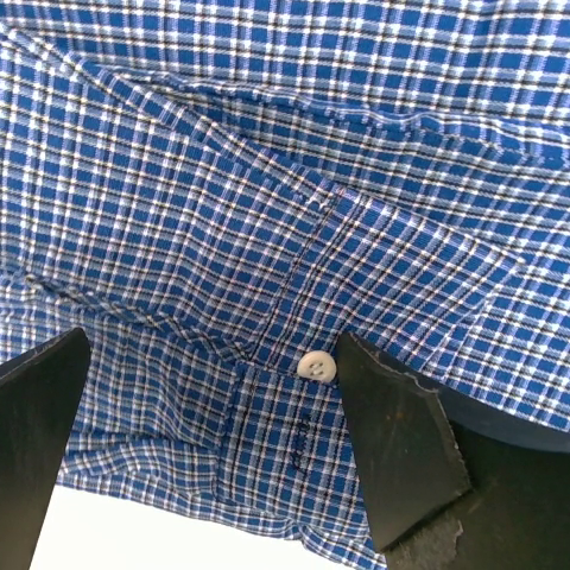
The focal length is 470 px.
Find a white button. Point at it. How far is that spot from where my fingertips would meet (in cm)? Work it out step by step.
Where the fingertips would meet: pixel (211, 344), depth ≈ 14.9 cm
White button: pixel (318, 365), depth ≈ 14.3 cm
Forward = object depth - fingertip depth = 14.3 - 14.9 = -0.6 cm
Right of the fingertips ≈ 3.3 cm
Down from the fingertips ≈ 0.6 cm
Distance = √(forward² + right² + down²) = √((-0.6)² + 3.3² + 0.6²) = 3.4 cm
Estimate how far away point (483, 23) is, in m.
0.11
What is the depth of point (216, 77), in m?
0.12
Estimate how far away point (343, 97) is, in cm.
12.1
